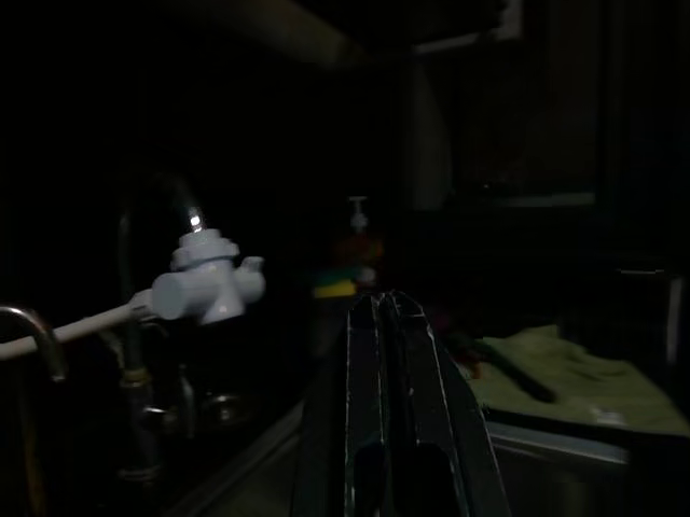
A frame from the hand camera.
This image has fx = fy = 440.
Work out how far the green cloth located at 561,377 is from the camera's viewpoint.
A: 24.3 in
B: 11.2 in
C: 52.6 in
A: 24.3 in

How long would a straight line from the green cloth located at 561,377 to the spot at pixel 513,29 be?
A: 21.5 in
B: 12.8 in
A: 21.5 in

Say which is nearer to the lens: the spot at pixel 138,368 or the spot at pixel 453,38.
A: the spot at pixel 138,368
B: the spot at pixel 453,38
A: the spot at pixel 138,368

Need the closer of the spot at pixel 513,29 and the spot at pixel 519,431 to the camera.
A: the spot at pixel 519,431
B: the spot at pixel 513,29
A: the spot at pixel 519,431

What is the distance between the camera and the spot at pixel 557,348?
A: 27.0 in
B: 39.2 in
A: 27.0 in

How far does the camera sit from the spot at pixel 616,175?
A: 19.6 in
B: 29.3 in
B: 29.3 in

